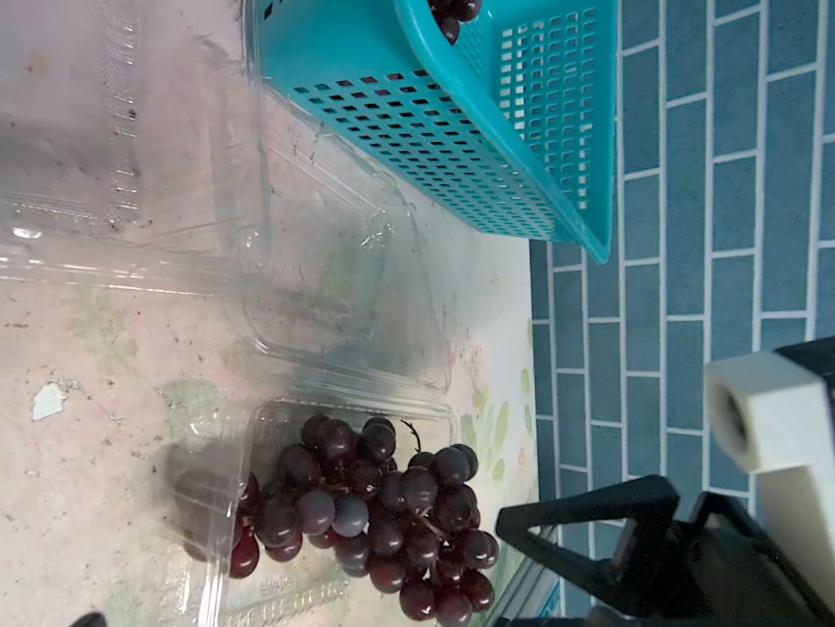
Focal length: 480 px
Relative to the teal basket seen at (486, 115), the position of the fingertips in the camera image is lower.
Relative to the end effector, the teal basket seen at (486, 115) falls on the right.
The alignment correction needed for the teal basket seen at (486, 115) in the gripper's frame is 2 inches to the right and 3 inches up.
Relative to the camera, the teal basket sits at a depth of 7 inches.
